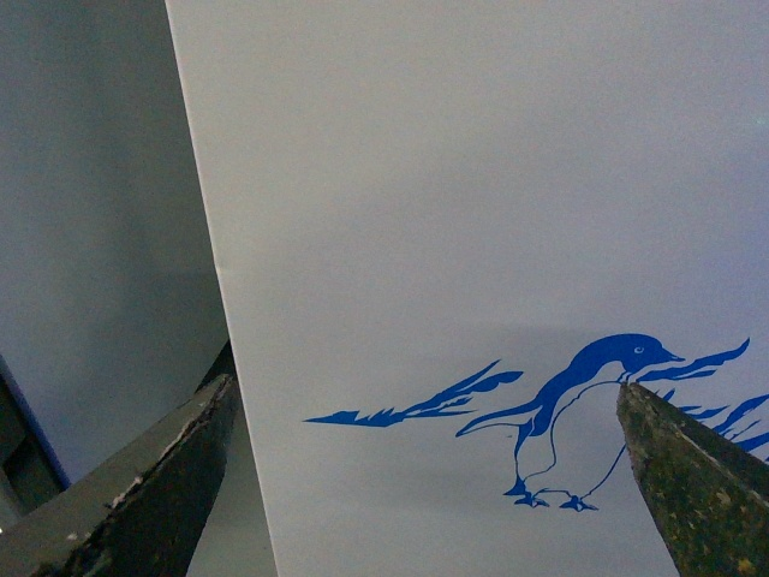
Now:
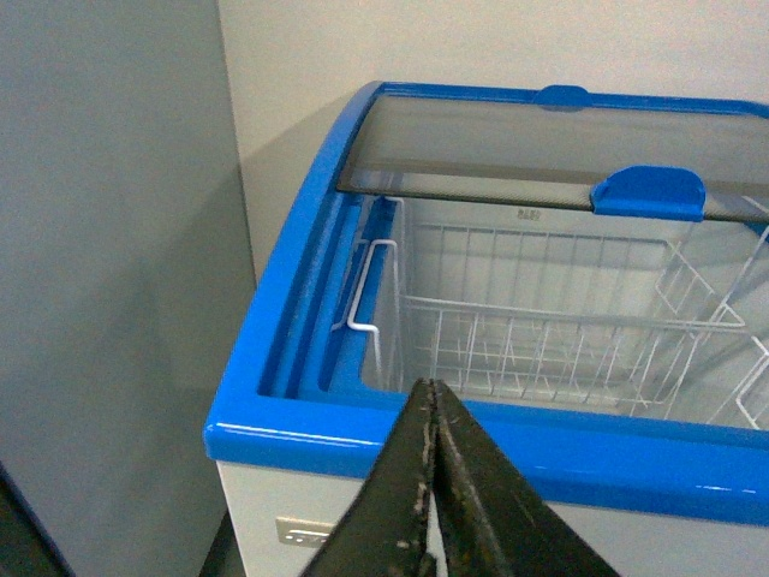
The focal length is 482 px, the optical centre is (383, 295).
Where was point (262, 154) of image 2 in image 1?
hidden
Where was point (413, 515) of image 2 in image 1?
on the gripper
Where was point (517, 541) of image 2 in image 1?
on the gripper
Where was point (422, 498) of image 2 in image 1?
on the gripper
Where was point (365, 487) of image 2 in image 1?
on the gripper
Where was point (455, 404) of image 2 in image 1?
on the gripper
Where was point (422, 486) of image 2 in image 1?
on the gripper
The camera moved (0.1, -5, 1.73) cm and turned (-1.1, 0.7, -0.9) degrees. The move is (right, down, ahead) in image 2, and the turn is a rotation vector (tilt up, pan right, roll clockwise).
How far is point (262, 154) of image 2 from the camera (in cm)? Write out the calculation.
Match in image 1: hidden, so can't triangulate
Estimated depth ~ 79.3 cm
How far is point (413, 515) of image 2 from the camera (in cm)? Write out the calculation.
Match in image 1: it moves with the camera, so can't triangulate
Estimated depth ~ 6.4 cm
